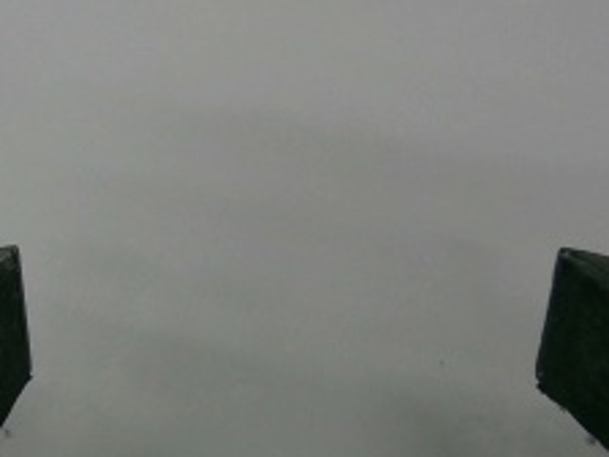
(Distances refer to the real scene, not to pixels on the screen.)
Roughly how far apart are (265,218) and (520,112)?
0.080 m

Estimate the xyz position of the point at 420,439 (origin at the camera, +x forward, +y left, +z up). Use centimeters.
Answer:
(11.7, -2.2, -4.1)

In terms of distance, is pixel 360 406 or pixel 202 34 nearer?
pixel 360 406

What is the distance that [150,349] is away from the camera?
119 millimetres

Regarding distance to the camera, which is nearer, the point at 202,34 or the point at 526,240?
the point at 526,240

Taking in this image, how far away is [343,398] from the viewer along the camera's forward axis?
11.9 cm

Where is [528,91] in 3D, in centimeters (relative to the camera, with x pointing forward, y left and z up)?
(17.5, -6.2, 3.9)

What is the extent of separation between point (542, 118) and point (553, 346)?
0.308ft

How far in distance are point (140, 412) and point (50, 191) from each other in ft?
0.196

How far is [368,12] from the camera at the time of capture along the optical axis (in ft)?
0.618

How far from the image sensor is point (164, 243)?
0.134 m

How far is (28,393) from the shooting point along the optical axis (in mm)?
111

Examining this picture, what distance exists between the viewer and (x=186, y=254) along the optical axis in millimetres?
133

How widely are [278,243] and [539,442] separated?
2.60 inches

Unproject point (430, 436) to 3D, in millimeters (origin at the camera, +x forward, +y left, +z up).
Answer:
(118, -24, -40)

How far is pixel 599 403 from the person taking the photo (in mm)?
84

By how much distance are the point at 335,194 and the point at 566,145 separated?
0.213 feet

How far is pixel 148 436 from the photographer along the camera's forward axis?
11.0cm

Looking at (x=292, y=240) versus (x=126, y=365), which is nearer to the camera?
(x=126, y=365)

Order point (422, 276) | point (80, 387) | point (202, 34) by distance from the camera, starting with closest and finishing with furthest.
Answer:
point (80, 387) < point (422, 276) < point (202, 34)

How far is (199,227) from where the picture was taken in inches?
5.40

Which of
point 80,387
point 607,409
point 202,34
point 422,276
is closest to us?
point 607,409

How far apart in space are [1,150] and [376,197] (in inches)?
3.76
